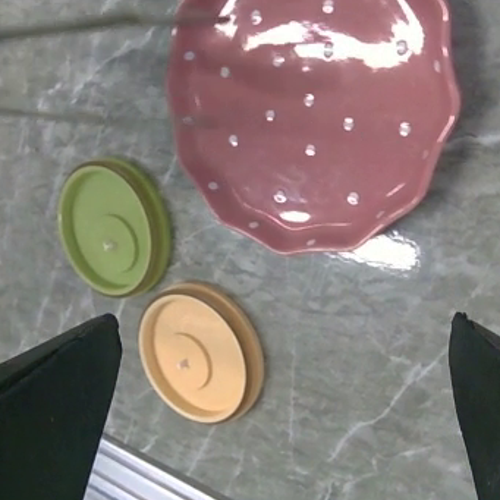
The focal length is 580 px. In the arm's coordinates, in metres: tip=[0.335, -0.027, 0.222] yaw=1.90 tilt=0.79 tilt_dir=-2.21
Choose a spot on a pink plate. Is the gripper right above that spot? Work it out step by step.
Pink plate: pixel (314, 103)
Spot straight below the gripper: (478, 210)
Error right in the image ≈ -0.100 m
Error up in the image ≈ 0.060 m
Image right, in the arm's axes = (cos(yaw), sin(yaw)) = (cos(1.90), sin(1.90)) = (-0.323, 0.946)
Image up, in the arm's axes = (-sin(yaw), cos(yaw)) = (-0.946, -0.323)
Move = error right · image right + error up · image up = -0.100 · (-0.323, 0.946) + 0.060 · (-0.946, -0.323) = (-0.024, -0.114) m
New position = tip + move = (0.335, -0.027) + (-0.024, -0.114) = (0.311, -0.141) m
Length of the move = √((-0.024)² + (-0.114)²) = 0.116 m
Lined up (within 0.02 m)? 0.116 ≥ 0.02, so no
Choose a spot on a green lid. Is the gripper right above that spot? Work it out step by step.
Green lid: pixel (112, 213)
Spot straight below the gripper: (478, 210)
Error right in the image ≈ -0.282 m
Error up in the image ≈ -0.023 m
Image right, in the arm's axes = (cos(yaw), sin(yaw)) = (cos(1.90), sin(1.90)) = (-0.323, 0.946)
Image up, in the arm's axes = (-sin(yaw), cos(yaw)) = (-0.946, -0.323)
Move = error right · image right + error up · image up = -0.282 · (-0.323, 0.946) + (-0.023) · (-0.946, -0.323) = (0.113, -0.259) m
New position = tip + move = (0.335, -0.027) + (0.113, -0.259) = (0.448, -0.286) m
Length of the move = √(0.113² + (-0.259)²) = 0.283 m
Lined up (within 0.02 m)? 0.283 ≥ 0.02, so no
